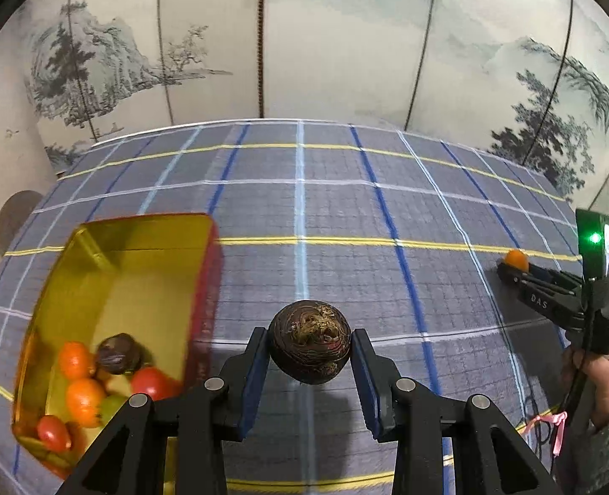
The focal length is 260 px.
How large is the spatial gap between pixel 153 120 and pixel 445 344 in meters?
1.283

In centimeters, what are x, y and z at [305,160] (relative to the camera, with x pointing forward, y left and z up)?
(37.3, -0.1, 12.9)

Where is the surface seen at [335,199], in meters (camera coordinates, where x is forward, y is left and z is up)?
(0.312, -0.038, 0.058)

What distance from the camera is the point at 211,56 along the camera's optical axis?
679mm

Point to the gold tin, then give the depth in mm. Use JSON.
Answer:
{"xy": [147, 251], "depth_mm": 242}

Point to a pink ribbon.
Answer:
(553, 423)

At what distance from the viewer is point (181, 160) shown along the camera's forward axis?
1.228ft

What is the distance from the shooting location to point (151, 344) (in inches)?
7.02

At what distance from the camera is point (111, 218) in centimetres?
20.7

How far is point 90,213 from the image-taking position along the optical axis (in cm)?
28.9

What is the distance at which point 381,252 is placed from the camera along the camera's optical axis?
25.8 cm

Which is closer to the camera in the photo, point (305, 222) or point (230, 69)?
point (305, 222)

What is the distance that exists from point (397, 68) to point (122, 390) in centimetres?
94.8

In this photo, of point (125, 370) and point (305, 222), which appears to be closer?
point (125, 370)

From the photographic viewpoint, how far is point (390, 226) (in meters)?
0.285

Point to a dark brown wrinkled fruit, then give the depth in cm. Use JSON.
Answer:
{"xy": [309, 340], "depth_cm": 9.8}

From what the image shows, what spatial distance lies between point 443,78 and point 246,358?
928mm

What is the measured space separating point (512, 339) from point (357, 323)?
17.3 cm

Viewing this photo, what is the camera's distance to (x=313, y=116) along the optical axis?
792 mm

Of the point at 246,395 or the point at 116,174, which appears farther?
the point at 116,174
